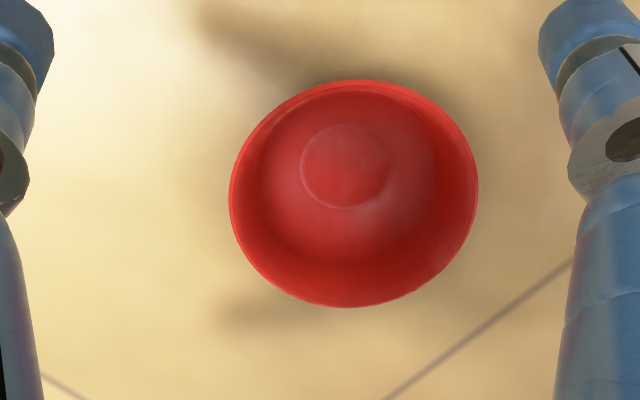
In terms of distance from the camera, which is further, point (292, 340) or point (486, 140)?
point (292, 340)

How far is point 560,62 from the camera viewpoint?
0.366 feet

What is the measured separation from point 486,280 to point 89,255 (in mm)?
192

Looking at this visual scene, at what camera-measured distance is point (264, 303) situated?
26.9 centimetres

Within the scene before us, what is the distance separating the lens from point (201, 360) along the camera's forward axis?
28.2 cm

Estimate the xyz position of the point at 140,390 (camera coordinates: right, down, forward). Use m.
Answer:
(-0.096, 0.102, 0.288)

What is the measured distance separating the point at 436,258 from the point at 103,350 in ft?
0.58

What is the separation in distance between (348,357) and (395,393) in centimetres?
3.7

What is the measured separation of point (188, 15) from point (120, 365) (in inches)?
7.11

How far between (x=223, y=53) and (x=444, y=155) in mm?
97

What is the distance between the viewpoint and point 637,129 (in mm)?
76

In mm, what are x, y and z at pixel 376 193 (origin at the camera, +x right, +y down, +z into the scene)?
(25, -3, 239)

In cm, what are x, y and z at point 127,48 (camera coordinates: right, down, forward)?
(-7.7, -6.0, 21.5)

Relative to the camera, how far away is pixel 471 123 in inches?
9.24

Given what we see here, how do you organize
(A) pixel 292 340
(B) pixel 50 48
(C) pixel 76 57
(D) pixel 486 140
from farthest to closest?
(A) pixel 292 340 → (D) pixel 486 140 → (C) pixel 76 57 → (B) pixel 50 48

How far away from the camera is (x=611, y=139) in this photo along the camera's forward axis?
0.08 m

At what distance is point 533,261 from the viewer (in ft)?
0.87

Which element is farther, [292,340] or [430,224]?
[292,340]

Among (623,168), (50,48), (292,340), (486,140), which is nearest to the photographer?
(623,168)

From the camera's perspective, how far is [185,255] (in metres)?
0.26

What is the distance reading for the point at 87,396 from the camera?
288 mm

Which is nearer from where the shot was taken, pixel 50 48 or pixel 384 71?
pixel 50 48

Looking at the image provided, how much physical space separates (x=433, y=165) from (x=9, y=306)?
0.18 meters
